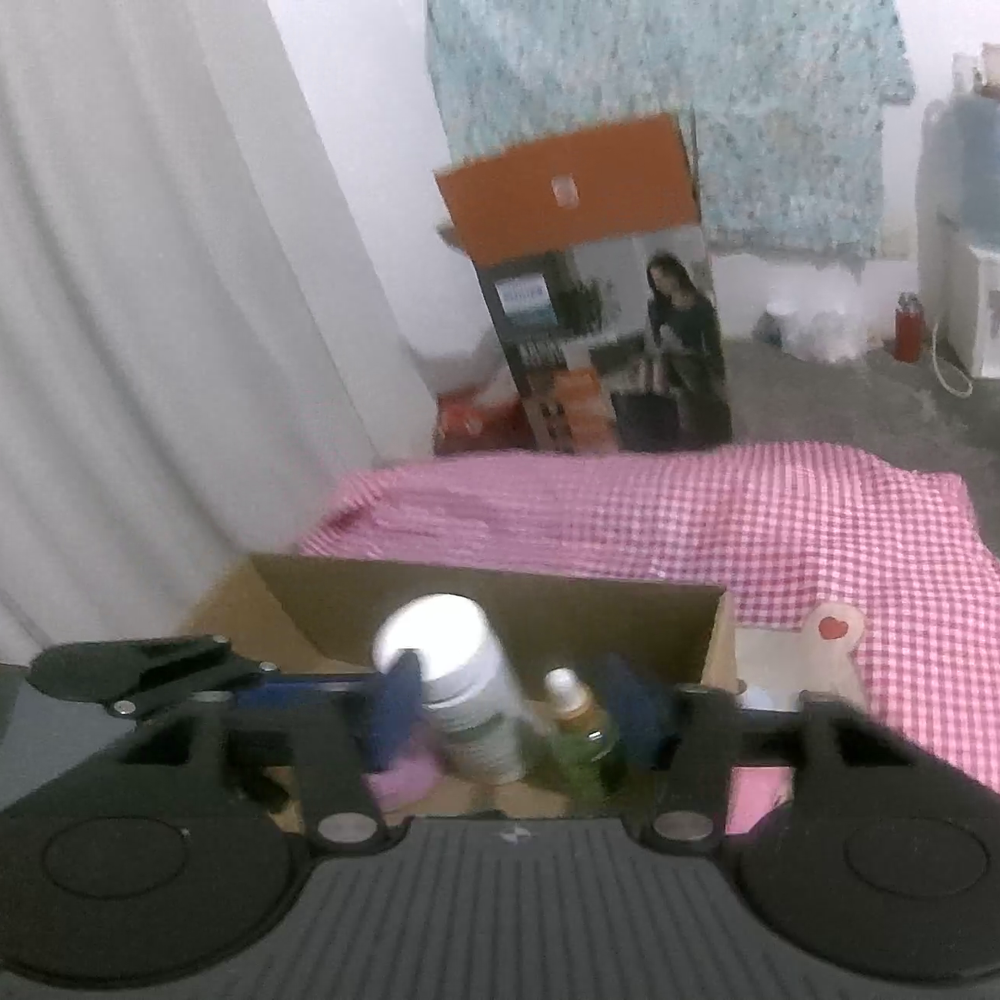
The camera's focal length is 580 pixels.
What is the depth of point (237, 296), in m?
1.139
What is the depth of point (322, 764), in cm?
7.1
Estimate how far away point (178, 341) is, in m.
1.054
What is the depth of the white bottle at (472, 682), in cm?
27.5
